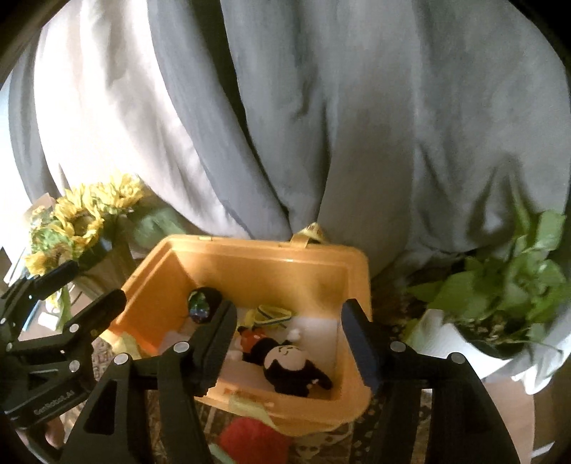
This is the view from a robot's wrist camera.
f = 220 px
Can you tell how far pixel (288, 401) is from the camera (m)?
0.127 metres
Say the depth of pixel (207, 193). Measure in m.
0.376 metres
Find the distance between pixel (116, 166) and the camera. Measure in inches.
11.3 inches
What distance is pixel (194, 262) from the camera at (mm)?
311 millimetres
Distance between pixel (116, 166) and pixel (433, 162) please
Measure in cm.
50.5 centimetres
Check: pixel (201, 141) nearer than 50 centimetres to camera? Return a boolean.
true
